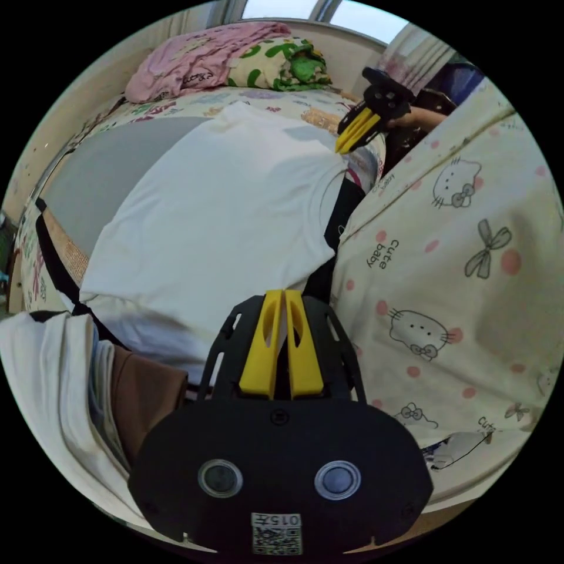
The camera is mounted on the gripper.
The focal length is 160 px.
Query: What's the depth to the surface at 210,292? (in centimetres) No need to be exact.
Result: 23
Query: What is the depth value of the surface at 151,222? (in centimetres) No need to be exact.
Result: 23
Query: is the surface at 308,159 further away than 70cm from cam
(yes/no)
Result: No
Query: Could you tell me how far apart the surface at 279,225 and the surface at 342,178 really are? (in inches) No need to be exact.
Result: 9
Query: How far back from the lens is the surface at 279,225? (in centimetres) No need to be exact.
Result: 27
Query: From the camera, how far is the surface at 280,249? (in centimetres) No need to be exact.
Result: 27
